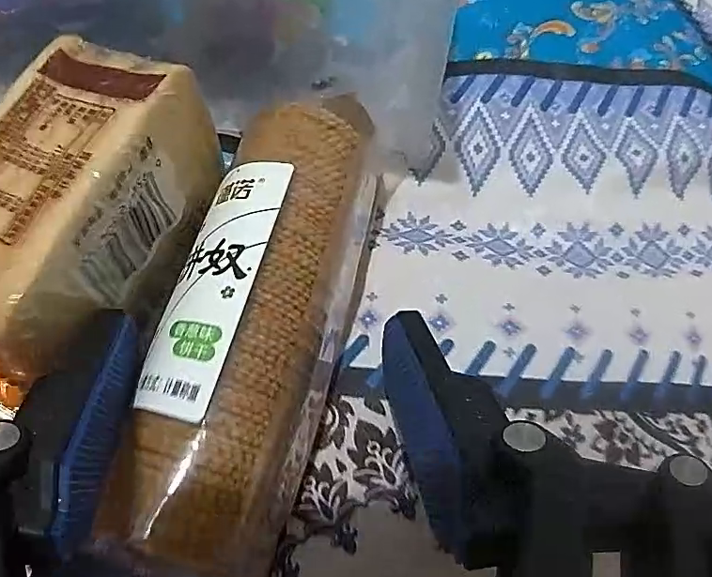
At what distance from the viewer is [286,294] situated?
0.114 m

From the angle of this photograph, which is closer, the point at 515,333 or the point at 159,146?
the point at 159,146

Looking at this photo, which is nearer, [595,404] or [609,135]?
[595,404]

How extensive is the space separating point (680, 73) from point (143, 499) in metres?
0.205

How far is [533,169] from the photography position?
16.9 centimetres

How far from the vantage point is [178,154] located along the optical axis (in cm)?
11.6

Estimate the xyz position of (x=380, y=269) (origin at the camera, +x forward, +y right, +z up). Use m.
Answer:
(0.150, 0.006, 0.005)

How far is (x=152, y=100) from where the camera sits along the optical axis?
10.7cm

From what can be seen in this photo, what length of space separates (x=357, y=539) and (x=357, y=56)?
10.9 centimetres

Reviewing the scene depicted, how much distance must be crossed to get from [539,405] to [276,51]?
4.11 inches

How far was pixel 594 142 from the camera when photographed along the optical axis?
0.555 ft

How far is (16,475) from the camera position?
2.70 inches

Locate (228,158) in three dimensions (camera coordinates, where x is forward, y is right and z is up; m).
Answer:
(0.165, -0.037, 0.038)

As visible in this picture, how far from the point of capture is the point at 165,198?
11.5cm

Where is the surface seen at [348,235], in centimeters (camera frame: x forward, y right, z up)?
(13.1, -0.2, 1.2)

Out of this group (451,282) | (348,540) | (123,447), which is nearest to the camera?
(123,447)

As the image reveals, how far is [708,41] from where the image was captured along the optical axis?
19.3cm

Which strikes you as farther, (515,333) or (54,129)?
(515,333)

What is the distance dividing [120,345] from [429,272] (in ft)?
0.265

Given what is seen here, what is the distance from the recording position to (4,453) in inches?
2.73

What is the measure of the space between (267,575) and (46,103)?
11.0 cm

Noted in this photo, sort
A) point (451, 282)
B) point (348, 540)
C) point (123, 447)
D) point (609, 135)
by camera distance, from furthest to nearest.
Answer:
point (609, 135) → point (451, 282) → point (348, 540) → point (123, 447)
